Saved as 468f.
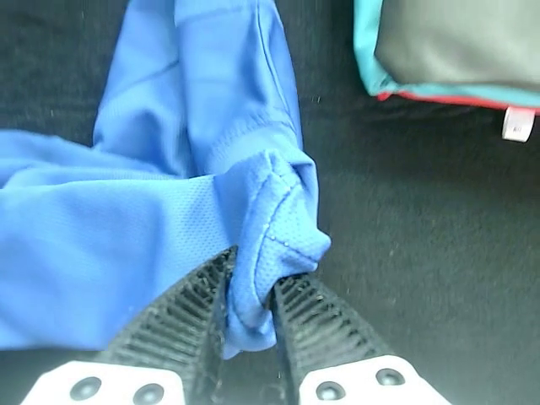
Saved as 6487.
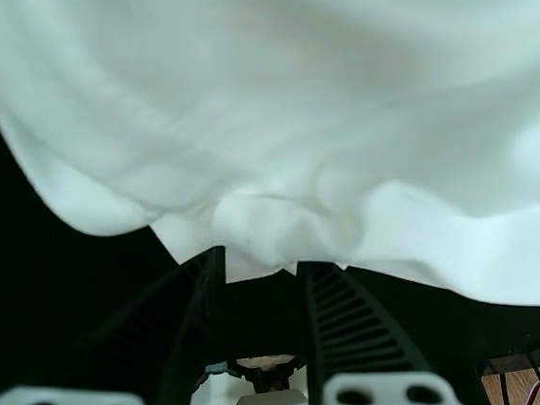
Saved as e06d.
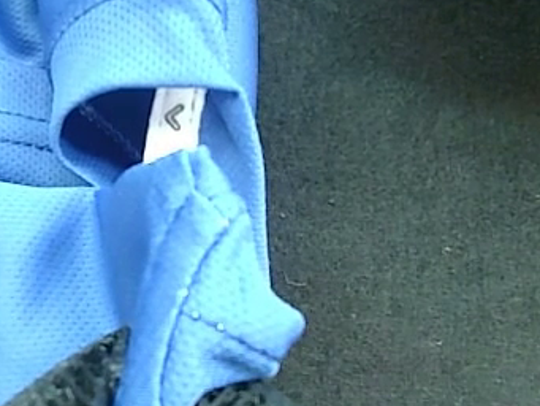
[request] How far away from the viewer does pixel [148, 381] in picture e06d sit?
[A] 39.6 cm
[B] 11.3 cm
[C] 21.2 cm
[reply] B
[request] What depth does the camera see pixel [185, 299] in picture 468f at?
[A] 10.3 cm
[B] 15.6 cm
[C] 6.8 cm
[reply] A
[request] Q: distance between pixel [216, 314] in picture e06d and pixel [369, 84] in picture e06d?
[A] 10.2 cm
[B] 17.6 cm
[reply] A
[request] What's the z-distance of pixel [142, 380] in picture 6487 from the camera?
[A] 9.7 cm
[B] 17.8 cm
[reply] A
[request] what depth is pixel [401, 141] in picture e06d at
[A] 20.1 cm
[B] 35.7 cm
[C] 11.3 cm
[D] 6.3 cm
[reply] A
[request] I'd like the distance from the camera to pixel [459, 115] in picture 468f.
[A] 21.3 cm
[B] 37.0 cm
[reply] A
